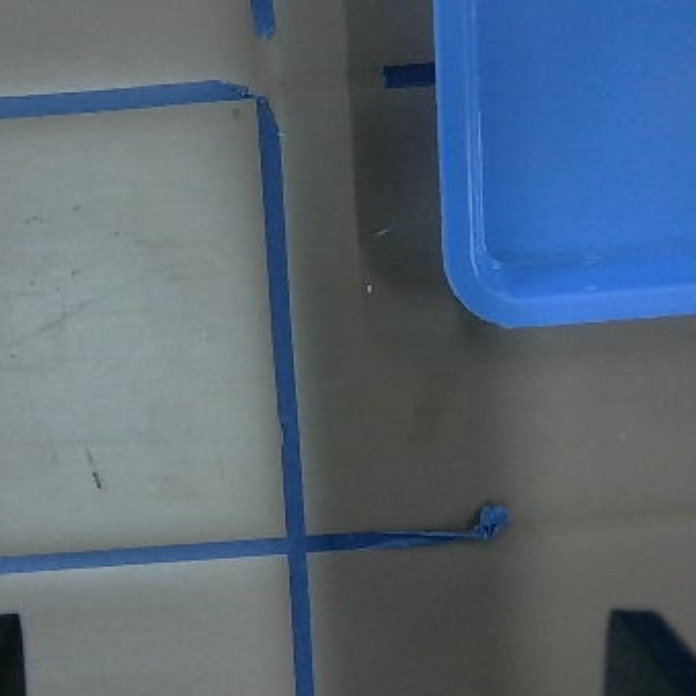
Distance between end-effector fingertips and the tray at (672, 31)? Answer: 38.2 cm
